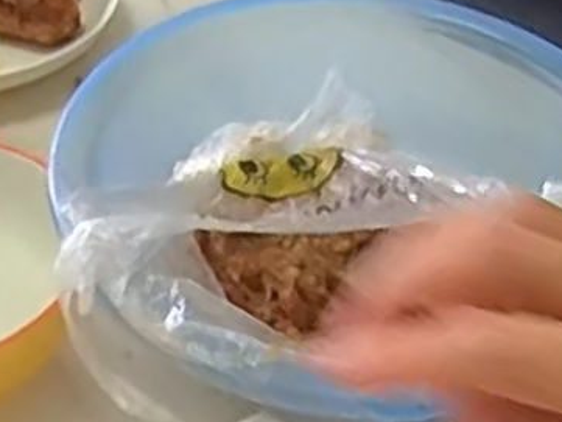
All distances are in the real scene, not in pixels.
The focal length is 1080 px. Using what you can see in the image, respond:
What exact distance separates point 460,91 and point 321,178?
16.5cm

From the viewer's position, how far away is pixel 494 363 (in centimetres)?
25.3

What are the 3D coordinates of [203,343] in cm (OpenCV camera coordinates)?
(-2.5, 4.3, 35.5)

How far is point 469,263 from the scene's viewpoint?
0.871 ft

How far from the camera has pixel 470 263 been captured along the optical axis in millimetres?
265

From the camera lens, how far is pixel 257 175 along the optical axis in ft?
1.522

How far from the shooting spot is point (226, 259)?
439 mm

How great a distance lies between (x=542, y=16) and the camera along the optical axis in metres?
1.282

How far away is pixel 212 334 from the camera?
35.8cm

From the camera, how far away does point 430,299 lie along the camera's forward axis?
0.886 feet

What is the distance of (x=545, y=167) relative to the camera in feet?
1.967

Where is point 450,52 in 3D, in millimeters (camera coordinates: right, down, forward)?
(94, -88, 591)

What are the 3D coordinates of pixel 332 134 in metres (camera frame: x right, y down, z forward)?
(0.024, -0.036, 0.508)
